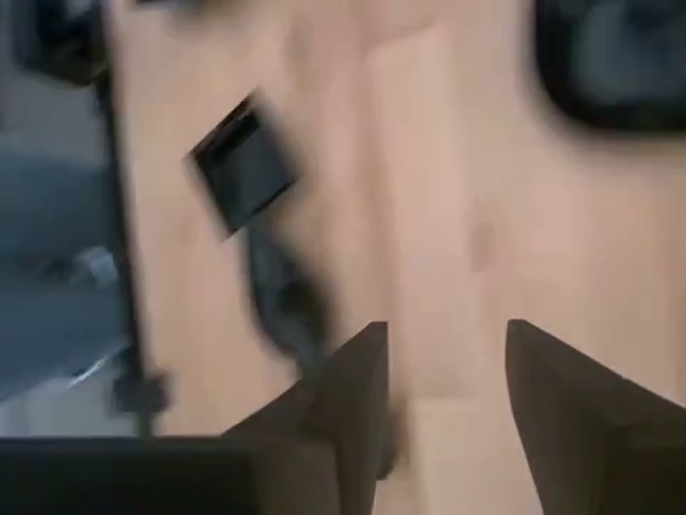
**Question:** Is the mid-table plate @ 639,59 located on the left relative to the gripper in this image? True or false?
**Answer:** false

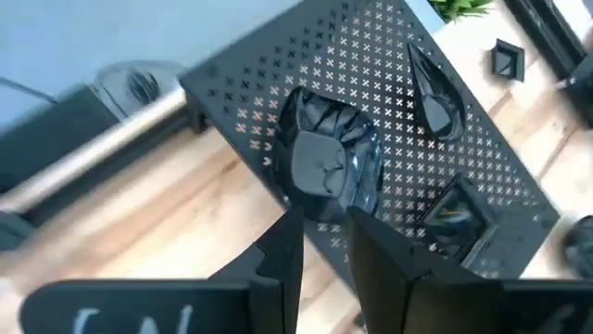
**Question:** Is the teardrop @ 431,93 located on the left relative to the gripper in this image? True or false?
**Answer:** false

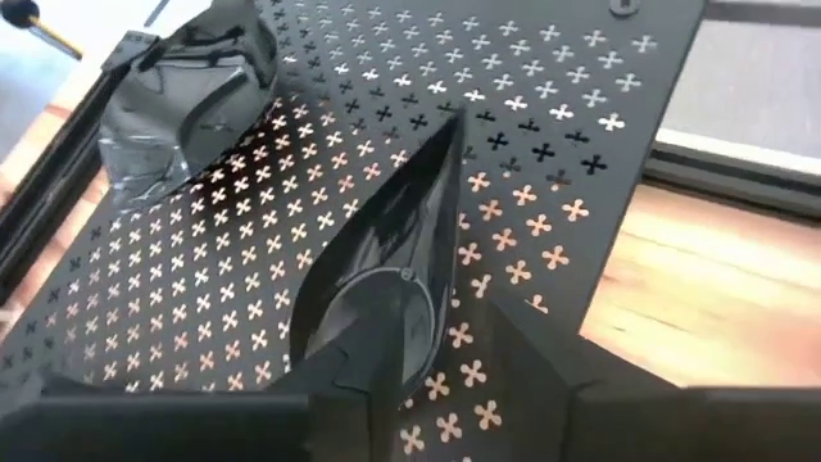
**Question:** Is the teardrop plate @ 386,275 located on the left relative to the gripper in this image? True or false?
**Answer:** true

